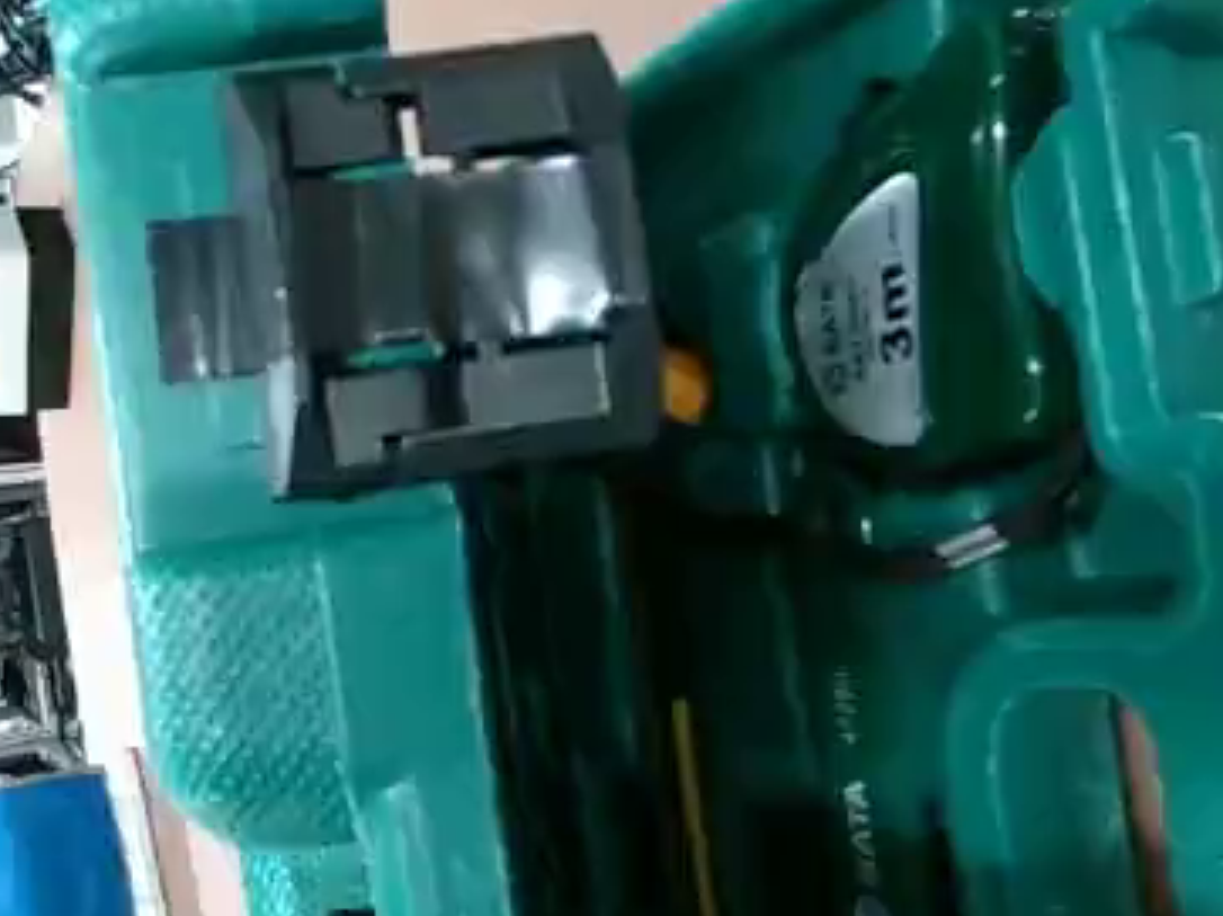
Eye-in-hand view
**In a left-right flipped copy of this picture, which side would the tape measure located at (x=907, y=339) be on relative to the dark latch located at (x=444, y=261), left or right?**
Left.

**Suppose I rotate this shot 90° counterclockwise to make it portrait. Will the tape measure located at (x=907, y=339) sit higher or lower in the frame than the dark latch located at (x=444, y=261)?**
Higher.

